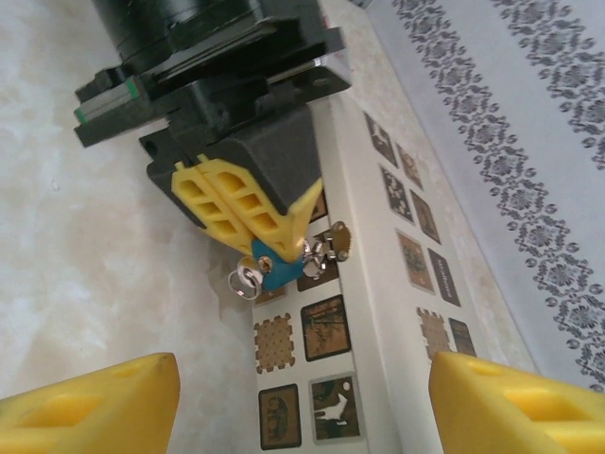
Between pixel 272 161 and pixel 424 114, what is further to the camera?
pixel 424 114

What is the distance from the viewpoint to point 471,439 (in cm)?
7.4

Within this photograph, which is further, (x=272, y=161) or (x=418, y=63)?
(x=418, y=63)

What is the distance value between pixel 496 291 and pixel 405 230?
1.171 ft

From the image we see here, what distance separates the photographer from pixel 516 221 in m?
0.556

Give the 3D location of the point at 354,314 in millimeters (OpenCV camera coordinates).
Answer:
(24, 39, 172)

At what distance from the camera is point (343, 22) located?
62.6cm

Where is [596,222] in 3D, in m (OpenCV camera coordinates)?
(0.388, -0.011, 0.487)

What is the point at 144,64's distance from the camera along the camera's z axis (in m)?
0.128

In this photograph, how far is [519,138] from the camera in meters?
0.554

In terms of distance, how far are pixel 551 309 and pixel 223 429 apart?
0.499 meters

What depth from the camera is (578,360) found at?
19.65 inches

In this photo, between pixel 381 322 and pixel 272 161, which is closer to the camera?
pixel 272 161

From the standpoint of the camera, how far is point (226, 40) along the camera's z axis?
0.362 feet

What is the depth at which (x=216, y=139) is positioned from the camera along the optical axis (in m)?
0.128

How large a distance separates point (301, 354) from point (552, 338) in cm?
50.0

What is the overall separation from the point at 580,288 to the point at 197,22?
581mm
